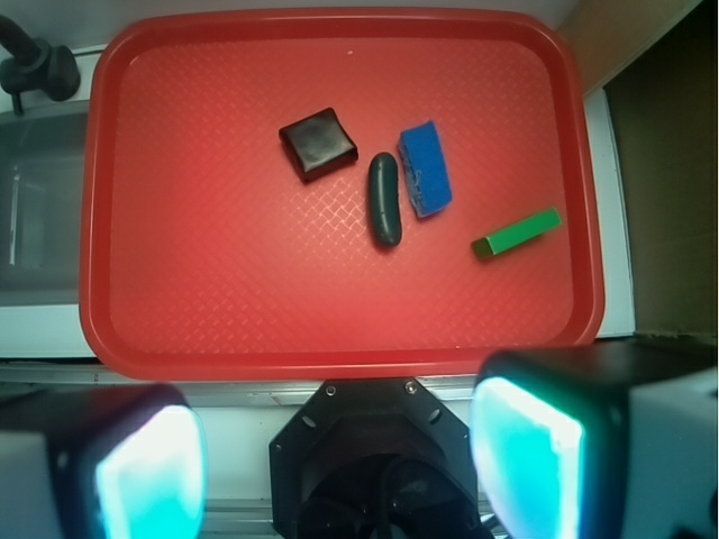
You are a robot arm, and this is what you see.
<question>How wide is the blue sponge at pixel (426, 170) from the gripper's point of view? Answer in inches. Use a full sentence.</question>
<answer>The width across the blue sponge at pixel (426, 170) works out to 1.3 in.</answer>
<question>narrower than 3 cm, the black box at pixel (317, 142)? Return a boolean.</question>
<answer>False</answer>
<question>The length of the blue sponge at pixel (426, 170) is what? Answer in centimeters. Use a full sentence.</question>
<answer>Lengthwise, the blue sponge at pixel (426, 170) comes in at around 7.1 cm.</answer>
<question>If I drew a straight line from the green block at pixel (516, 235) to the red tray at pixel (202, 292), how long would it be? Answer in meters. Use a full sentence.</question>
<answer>The red tray at pixel (202, 292) lies at a distance from the green block at pixel (516, 235) of about 0.246 m.</answer>
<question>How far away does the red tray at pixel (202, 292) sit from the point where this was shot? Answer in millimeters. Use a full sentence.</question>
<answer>The red tray at pixel (202, 292) lies at roughly 292 mm from the camera.</answer>
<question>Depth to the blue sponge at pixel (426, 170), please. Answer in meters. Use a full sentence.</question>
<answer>Relative to the camera, the blue sponge at pixel (426, 170) sits at a depth of 0.286 m.</answer>
